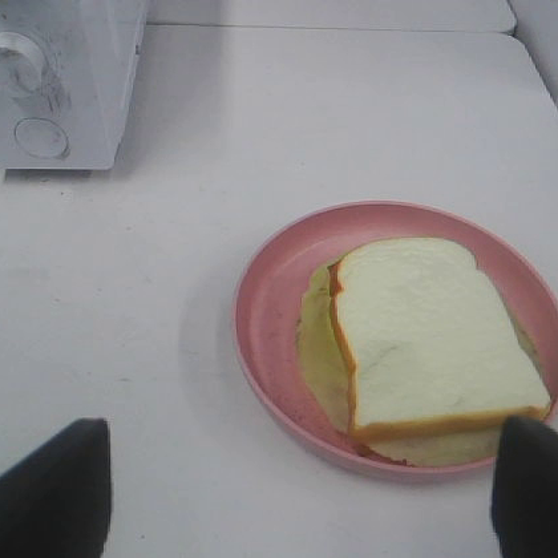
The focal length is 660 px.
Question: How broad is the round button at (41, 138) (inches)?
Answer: 1.4 inches

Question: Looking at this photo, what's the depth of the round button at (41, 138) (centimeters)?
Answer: 48.1 centimeters

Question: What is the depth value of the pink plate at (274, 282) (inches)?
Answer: 17.7 inches

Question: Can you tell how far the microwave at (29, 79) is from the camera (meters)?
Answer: 0.425 meters

